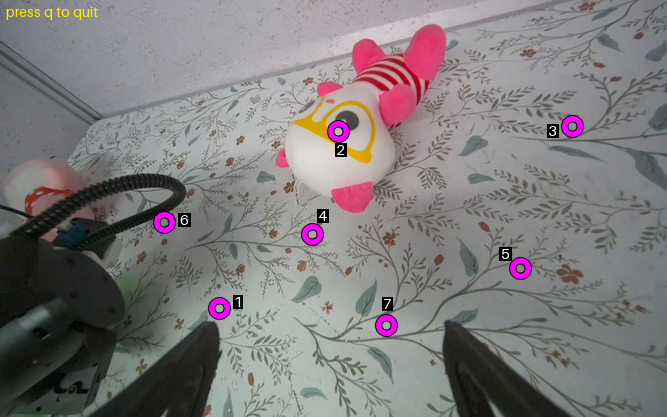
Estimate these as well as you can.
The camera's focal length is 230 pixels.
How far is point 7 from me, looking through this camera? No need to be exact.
Around 20 cm.

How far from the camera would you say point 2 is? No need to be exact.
About 21 cm from the camera.

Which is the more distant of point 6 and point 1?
Farther: point 6

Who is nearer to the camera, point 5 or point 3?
Point 5, it seems.

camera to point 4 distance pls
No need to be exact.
26 cm from the camera.

